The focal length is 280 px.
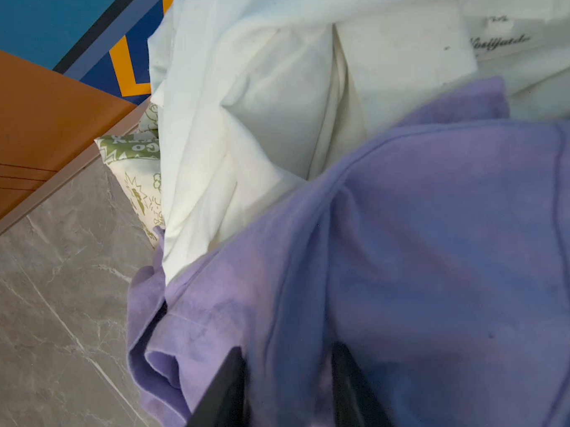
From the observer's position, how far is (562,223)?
7.4 cm

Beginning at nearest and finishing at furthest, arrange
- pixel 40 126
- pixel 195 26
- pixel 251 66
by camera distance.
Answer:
1. pixel 251 66
2. pixel 195 26
3. pixel 40 126

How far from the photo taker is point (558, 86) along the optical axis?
10.1 cm

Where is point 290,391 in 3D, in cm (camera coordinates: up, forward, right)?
(-4.7, 8.2, 0.1)

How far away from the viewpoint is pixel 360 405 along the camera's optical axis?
0.069 m

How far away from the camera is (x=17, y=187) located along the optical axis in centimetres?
46.2

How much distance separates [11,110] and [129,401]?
343mm

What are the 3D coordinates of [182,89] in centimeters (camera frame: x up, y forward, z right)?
(7.1, 16.8, -6.2)

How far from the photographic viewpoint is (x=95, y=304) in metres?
0.376

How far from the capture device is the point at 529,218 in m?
0.077

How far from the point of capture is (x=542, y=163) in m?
0.074

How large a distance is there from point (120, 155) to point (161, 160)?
83 mm

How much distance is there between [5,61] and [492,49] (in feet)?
1.275

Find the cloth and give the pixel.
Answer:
[438, 239]

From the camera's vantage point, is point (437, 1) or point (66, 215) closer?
point (437, 1)

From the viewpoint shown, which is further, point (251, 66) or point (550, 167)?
point (251, 66)

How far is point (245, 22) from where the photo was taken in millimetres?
94

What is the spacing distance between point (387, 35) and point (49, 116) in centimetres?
41.3
